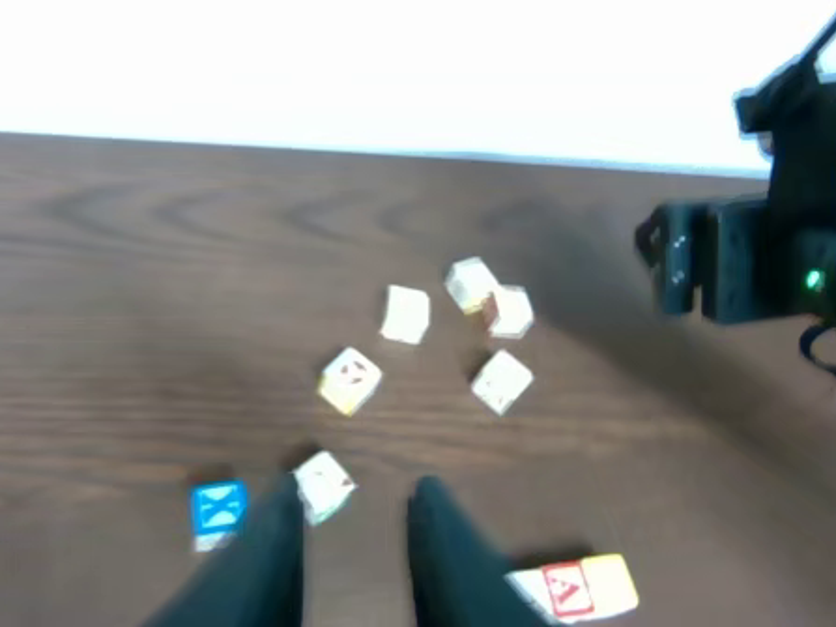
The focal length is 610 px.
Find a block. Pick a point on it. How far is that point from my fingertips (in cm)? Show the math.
Where the fingertips would meet: at (349, 506), depth: about 9.5 cm
Block: at (348, 382), depth: about 43.1 cm
Ahead = object depth - fingertip depth = 43.1 - 9.5 = 33.6 cm
Right of the fingertips: about -0.4 cm
Down from the fingertips: about 3.1 cm
Total distance = sqrt(ahead^2 + right^2 + down^2) = sqrt(33.6^2 + (-0.4)^2 + 3.1^2) = 33.7 cm
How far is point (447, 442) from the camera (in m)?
0.45
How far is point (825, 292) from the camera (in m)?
0.27
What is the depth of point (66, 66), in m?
0.51
